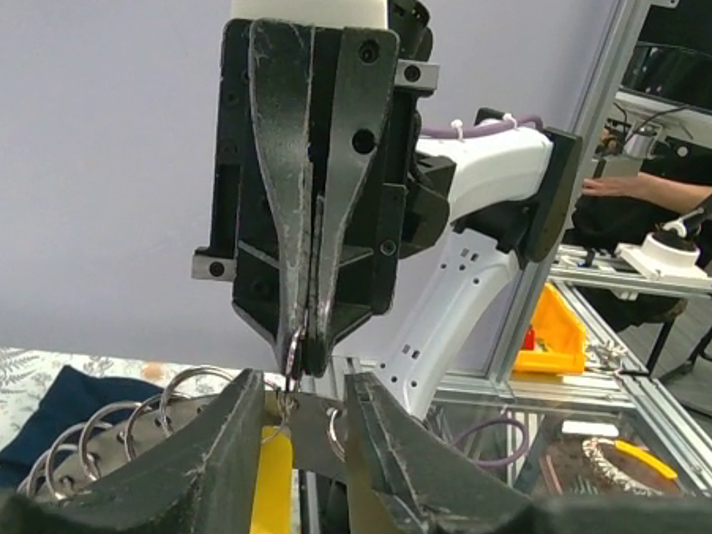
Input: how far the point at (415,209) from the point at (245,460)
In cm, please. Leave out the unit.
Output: 25.8
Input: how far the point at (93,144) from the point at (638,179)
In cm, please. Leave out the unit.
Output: 120.7
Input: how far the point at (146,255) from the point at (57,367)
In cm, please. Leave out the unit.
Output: 18.3
